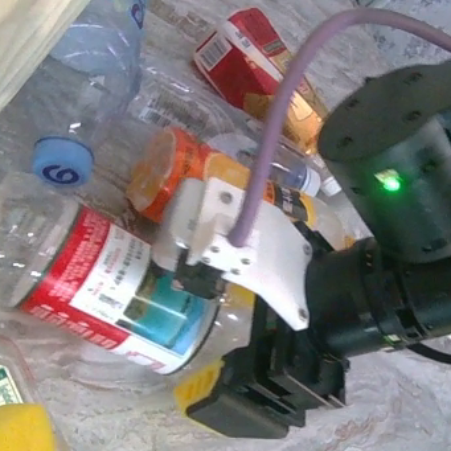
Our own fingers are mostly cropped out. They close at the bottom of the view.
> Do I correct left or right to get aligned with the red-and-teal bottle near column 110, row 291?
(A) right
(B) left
B
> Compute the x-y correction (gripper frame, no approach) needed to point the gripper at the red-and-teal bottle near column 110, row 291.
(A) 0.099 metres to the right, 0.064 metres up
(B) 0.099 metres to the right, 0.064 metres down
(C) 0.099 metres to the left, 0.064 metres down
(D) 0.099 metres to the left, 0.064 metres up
C
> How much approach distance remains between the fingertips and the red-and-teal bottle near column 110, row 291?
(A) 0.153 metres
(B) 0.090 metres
A
